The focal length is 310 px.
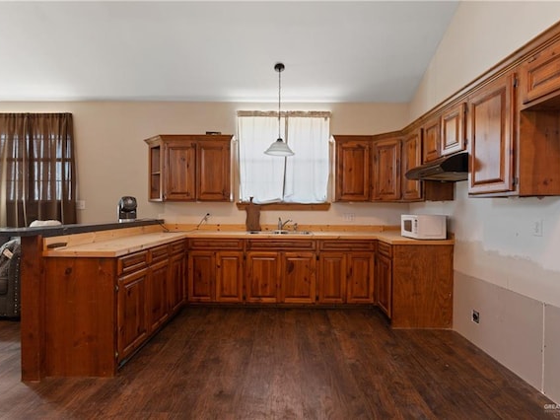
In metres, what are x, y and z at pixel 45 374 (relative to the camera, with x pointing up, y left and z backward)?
(-1.23, 1.76, -2.35)

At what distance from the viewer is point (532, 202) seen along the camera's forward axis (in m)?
2.19

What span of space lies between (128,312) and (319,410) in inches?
65.5

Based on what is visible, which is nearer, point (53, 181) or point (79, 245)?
point (79, 245)

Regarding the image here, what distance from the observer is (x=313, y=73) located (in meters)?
4.00

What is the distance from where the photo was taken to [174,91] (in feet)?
14.5

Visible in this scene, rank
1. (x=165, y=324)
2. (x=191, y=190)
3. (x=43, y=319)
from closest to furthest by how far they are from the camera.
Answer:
(x=43, y=319) < (x=165, y=324) < (x=191, y=190)

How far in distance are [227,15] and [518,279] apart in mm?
3684

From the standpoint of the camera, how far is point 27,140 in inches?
181

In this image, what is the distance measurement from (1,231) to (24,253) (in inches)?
8.7

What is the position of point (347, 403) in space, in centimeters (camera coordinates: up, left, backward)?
(-127, -44, -202)

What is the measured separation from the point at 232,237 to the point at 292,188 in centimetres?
121

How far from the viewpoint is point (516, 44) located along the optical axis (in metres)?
2.32

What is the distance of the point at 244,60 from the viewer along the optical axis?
3.87 meters

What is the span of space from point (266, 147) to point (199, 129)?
41.1 inches

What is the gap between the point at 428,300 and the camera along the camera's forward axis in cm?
326

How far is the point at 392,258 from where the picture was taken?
330 cm

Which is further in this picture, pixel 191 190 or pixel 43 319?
pixel 191 190

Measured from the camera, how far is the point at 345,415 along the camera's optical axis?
1.90m

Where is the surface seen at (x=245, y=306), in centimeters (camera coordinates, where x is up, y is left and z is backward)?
(-122, 43, -394)

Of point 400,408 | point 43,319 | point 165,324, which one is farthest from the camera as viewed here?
point 165,324

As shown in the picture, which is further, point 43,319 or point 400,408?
point 43,319

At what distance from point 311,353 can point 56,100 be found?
503 cm
